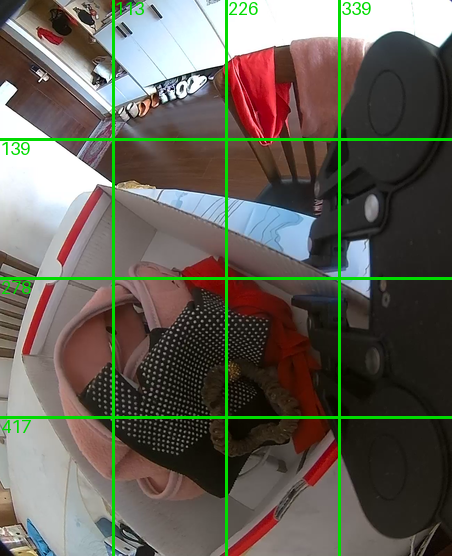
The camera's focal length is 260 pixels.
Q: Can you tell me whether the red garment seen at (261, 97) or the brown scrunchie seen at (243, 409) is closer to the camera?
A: brown scrunchie
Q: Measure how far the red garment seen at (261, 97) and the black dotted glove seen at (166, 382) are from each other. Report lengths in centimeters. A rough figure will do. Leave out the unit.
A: 47
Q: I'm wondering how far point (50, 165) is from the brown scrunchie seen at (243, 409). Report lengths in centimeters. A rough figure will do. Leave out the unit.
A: 126
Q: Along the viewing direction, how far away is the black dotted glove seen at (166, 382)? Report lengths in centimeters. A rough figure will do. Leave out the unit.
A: 14
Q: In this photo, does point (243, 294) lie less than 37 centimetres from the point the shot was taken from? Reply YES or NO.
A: YES
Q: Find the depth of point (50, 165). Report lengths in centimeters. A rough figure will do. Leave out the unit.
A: 85
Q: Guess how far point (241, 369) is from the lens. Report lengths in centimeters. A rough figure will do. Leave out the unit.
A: 17
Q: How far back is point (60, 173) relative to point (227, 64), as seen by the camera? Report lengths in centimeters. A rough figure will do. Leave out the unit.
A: 58
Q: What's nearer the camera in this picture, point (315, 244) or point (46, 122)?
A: point (315, 244)
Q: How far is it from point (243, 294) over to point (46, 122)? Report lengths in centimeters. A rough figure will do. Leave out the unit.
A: 295
